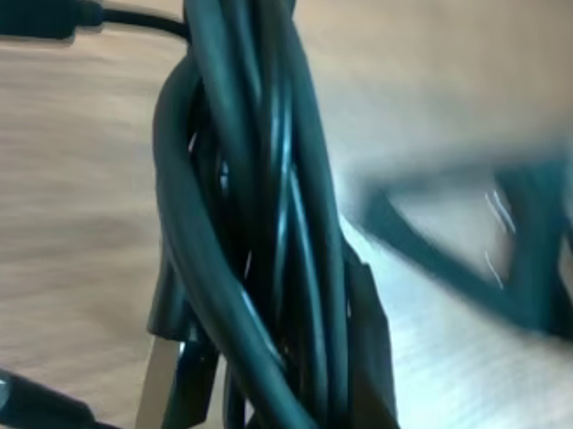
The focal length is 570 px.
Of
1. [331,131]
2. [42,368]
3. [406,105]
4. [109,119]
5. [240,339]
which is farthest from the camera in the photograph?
[406,105]

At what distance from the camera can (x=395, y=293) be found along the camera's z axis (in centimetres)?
31.4

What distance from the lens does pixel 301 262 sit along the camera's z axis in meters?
0.08

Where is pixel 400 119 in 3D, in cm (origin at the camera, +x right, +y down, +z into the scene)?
(6.9, -5.7, 33.4)

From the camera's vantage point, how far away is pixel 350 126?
31.0 centimetres

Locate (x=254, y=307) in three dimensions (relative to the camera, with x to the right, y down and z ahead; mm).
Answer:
(-4, 12, 74)

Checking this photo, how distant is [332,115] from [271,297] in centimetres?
23.7

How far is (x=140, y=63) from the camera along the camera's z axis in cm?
24.5

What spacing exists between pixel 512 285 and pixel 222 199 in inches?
5.16

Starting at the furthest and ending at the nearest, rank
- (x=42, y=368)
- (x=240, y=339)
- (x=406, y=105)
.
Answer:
(x=406, y=105) → (x=42, y=368) → (x=240, y=339)

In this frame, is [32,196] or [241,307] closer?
[241,307]

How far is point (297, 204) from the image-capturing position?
77 millimetres

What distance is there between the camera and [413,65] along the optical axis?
34.6 cm

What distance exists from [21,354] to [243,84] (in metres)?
0.17

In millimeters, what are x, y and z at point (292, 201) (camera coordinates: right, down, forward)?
(1, -2, 76)

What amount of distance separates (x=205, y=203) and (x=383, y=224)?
10.4 centimetres

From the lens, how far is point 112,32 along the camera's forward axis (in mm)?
239

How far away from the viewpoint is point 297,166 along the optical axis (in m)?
0.08

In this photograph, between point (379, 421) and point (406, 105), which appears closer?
point (379, 421)

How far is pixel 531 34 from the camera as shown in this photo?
0.43m

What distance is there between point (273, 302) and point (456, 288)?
112 mm

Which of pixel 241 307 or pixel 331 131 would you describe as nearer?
pixel 241 307

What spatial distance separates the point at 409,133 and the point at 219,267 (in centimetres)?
28.2
